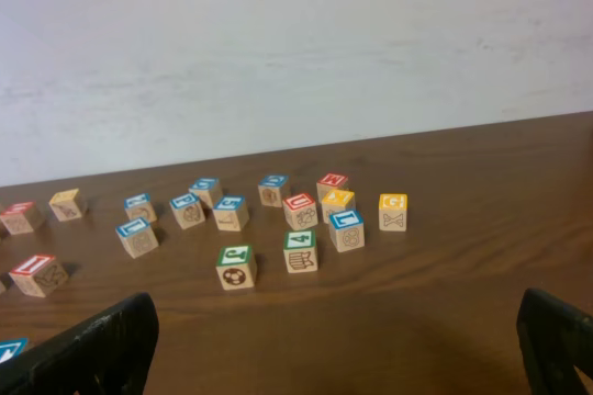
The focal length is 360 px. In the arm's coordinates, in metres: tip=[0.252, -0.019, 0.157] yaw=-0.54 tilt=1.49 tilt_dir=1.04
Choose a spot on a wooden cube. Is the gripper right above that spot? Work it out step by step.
Wooden cube: pixel (38, 275)
Where the gripper would land: below the picture
Offset right in the picture ≈ -0.305 m
Offset up in the picture ≈ 0.196 m
Picture right, in the arm's axes = (cos(yaw), sin(yaw)) = (cos(-0.54), sin(-0.54)) = (0.858, -0.514)
Picture up, in the arm's axes = (-sin(yaw), cos(yaw)) = (0.514, 0.858)
Move = offset right × picture right + offset up × picture up = -0.305 × (0.858, -0.514) + 0.196 × (0.514, 0.858) = (-0.161, 0.325) m
Target = tip + move = (0.252, -0.019) + (-0.161, 0.325) = (0.091, 0.306) m
Length of the move = √((-0.161)² + 0.325²) = 0.363 m
Lined up (within 0.02 m)? 0.363 ≥ 0.02, so no
